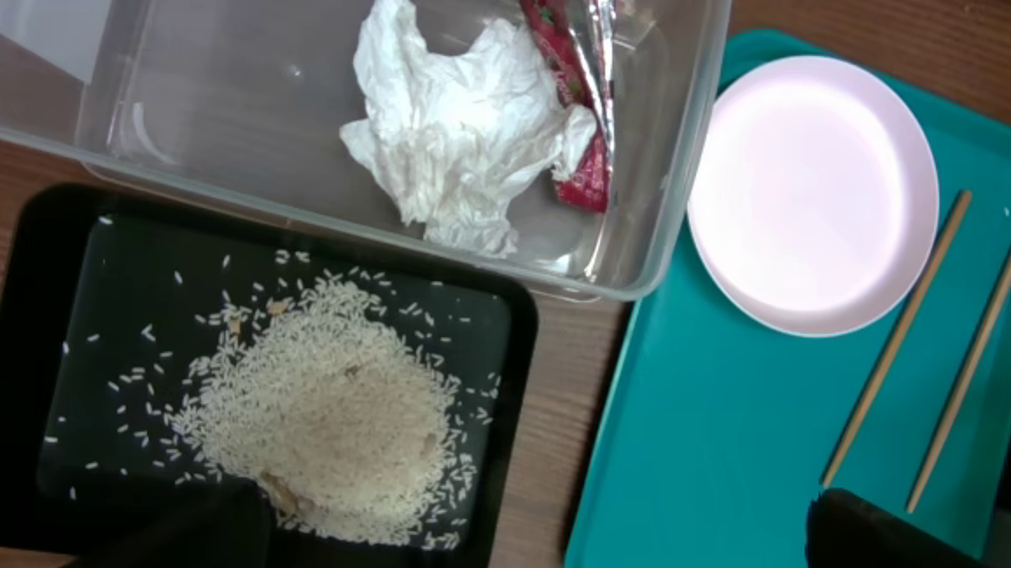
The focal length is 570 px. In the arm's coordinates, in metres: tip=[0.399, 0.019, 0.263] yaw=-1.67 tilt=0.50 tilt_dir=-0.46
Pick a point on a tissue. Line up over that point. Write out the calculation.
Tissue: at (466, 131)
Going straight down, the gripper lands at: (458, 367)
Gap right in the picture: about 0.002 m
Gap up in the picture: about 0.138 m
Picture right, in the arm's axes = (cos(yaw), sin(yaw)) = (cos(-1.67), sin(-1.67)) = (-0.099, -0.995)
Picture up, in the arm's axes = (-sin(yaw), cos(yaw)) = (0.995, -0.099)
Move = gap right * picture right + gap up * picture up = 0.002 * (-0.099, -0.995) + 0.138 * (0.995, -0.099) = (0.137, -0.016) m
Goal = tip + move = (0.399, 0.019) + (0.137, -0.016) = (0.536, 0.003) m
Distance to move = sqrt(0.137^2 + (-0.016)^2) = 0.138 m
Lined up already (within 0.02 m)? 0.138 >= 0.02, so no
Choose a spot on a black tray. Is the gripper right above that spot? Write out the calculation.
Black tray: at (74, 297)
Going straight down, the gripper lands at: (458, 367)
Gap right in the picture: about -0.216 m
Gap up in the picture: about 0.041 m
Picture right, in the arm's axes = (cos(yaw), sin(yaw)) = (cos(-1.67), sin(-1.67)) = (-0.099, -0.995)
Picture up, in the arm's axes = (-sin(yaw), cos(yaw)) = (0.995, -0.099)
Move = gap right * picture right + gap up * picture up = -0.216 * (-0.099, -0.995) + 0.041 * (0.995, -0.099) = (0.062, 0.211) m
Goal = tip + move = (0.399, 0.019) + (0.062, 0.211) = (0.461, 0.230) m
Distance to move = sqrt(0.062^2 + 0.211^2) = 0.220 m
Lined up (within 0.02 m)? 0.220 >= 0.02, so no
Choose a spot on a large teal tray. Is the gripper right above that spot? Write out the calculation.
Large teal tray: at (735, 394)
Going straight down, the gripper lands at: (458, 367)
Gap right in the picture: about 0.189 m
Gap up in the picture: about -0.020 m
Picture right, in the arm's axes = (cos(yaw), sin(yaw)) = (cos(-1.67), sin(-1.67)) = (-0.099, -0.995)
Picture up, in the arm's axes = (-sin(yaw), cos(yaw)) = (0.995, -0.099)
Move = gap right * picture right + gap up * picture up = 0.189 * (-0.099, -0.995) + (-0.020) * (0.995, -0.099) = (-0.039, -0.186) m
Goal = tip + move = (0.399, 0.019) + (-0.039, -0.186) = (0.360, -0.167) m
Distance to move = sqrt((-0.039)^2 + (-0.186)^2) = 0.190 m
Lined up (within 0.02 m)? 0.190 >= 0.02, so no
